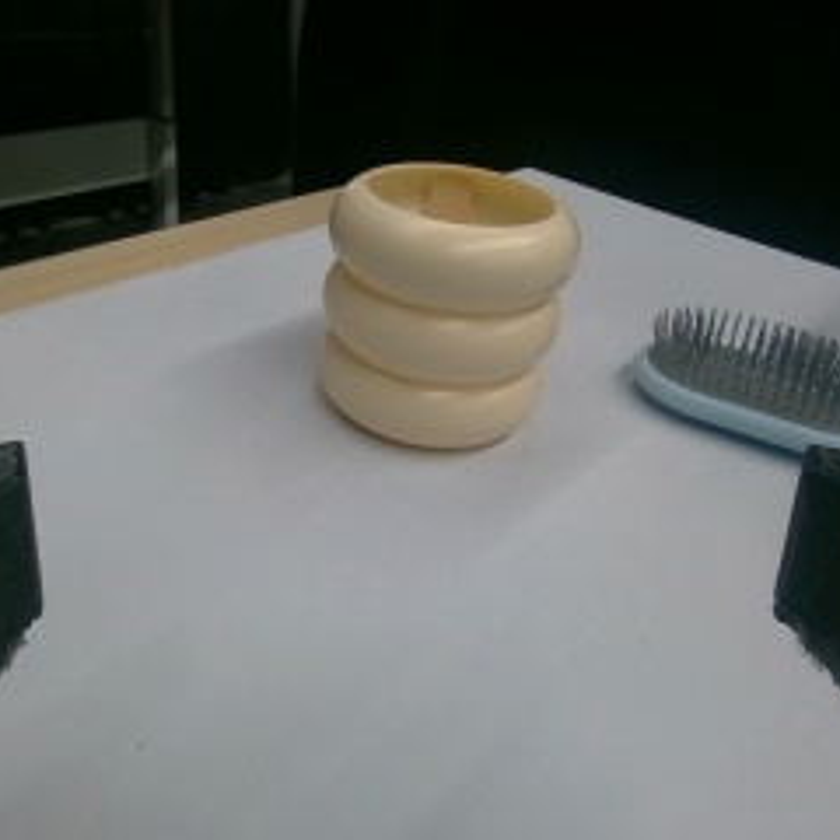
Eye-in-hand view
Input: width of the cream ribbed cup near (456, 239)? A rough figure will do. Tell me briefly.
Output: Close to 4 in.
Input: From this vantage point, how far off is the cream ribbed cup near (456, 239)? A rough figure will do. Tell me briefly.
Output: Approximately 11 in.
